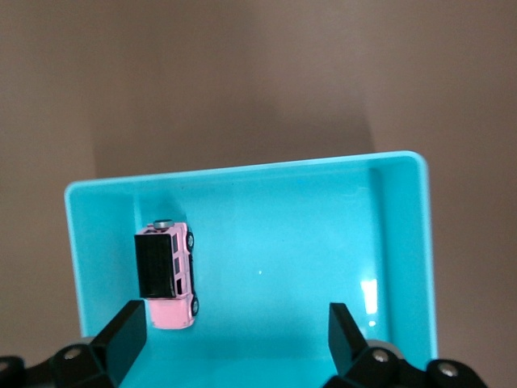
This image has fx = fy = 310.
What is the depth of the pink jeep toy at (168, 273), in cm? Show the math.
Physical size ≈ 6.0 cm
Edges: (138, 276), (192, 272)
Apparent size = √((192 − 138)² + (276 − 272)²) = 54 px
Distance from the camera = focal length × physical size / apparent size = 310 × 6.0 / 54 = 34.4 cm
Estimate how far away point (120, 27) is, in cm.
36.6
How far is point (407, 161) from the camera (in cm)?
26.3
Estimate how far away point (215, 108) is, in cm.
35.8
